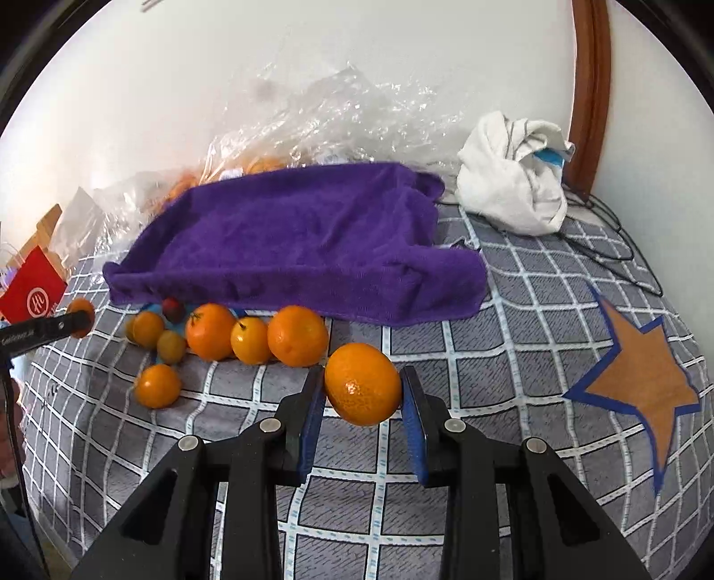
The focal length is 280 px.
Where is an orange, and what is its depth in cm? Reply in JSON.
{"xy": [363, 385], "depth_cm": 10.0}
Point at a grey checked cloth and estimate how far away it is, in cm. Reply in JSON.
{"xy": [360, 518], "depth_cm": 11.0}
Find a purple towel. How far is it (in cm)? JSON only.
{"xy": [335, 240], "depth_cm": 25.8}
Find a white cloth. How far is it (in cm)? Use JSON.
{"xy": [504, 184], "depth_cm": 22.4}
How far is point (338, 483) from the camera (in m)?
0.126
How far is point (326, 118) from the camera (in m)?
0.362
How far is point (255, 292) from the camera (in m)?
0.204
